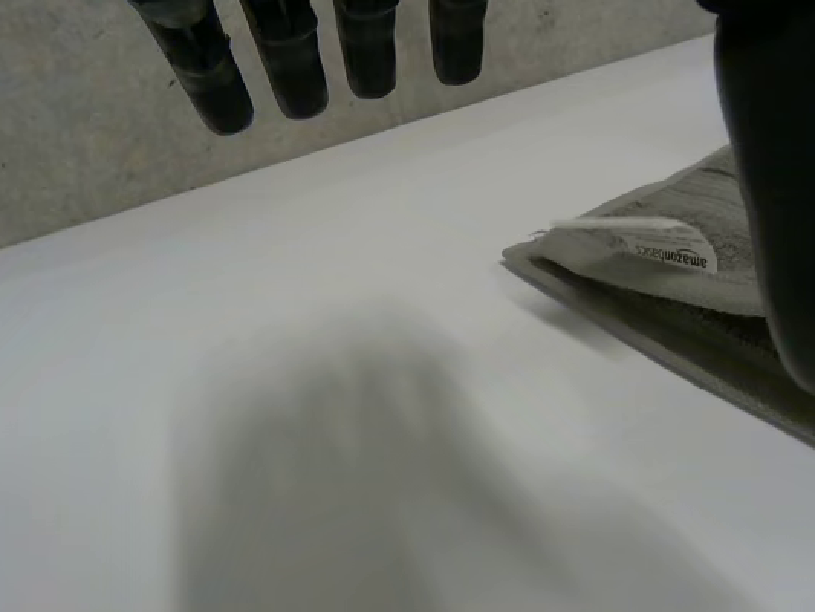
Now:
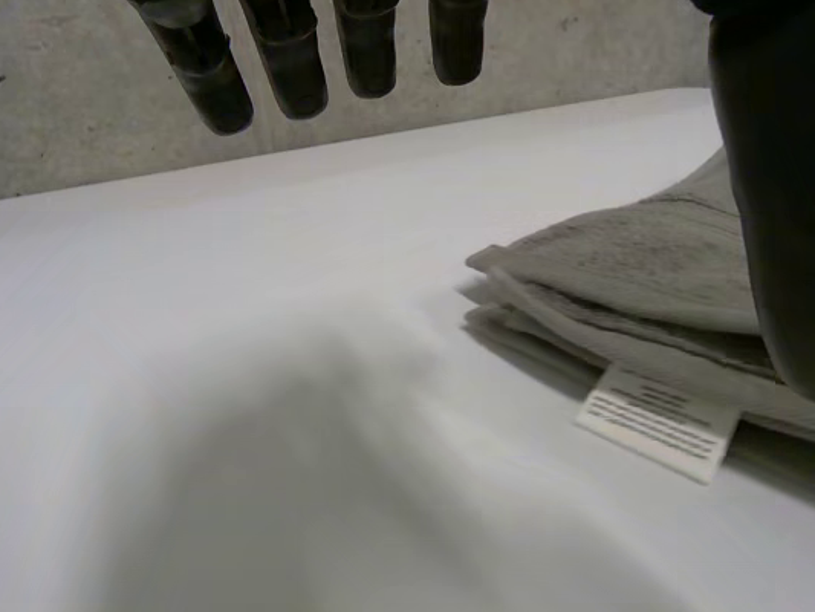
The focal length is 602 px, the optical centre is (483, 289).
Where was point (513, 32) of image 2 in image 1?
out of view
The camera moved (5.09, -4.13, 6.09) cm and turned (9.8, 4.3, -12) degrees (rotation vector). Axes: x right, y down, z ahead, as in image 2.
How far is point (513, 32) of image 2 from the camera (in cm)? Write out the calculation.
Match in image 1: out of view, so can't triangulate
Estimated depth ~ 76.1 cm
